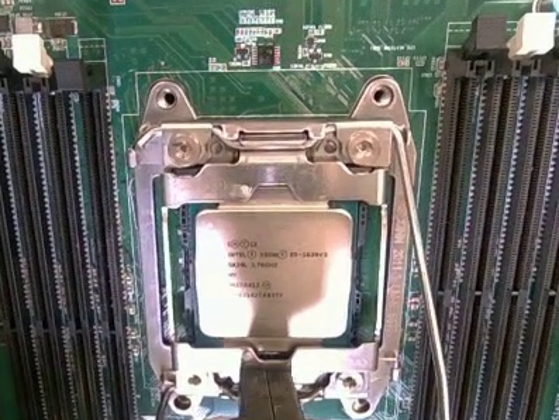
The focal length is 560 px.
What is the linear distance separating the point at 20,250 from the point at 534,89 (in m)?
0.144

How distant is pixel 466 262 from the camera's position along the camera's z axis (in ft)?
0.521

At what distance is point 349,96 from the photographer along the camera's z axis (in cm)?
14.8

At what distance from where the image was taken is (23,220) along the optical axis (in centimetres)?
15.1

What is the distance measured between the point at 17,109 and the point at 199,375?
9.2 cm

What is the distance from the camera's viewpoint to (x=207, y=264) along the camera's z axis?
0.496ft

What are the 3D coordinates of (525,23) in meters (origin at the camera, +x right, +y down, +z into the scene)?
(0.053, -0.040, 0.127)

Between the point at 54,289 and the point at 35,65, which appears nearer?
the point at 35,65

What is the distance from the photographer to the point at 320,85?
5.78 inches

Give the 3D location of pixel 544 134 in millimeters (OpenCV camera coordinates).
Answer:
(66, -19, 148)

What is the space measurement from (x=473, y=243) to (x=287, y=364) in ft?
0.200

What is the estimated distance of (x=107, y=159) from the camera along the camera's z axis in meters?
0.148

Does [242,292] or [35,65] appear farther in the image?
[242,292]

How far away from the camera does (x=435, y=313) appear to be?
0.163m

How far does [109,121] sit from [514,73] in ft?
0.329

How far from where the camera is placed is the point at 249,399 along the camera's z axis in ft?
0.420

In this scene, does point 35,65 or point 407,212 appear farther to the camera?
point 407,212

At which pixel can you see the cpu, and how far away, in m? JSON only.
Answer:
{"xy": [273, 269], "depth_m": 0.152}
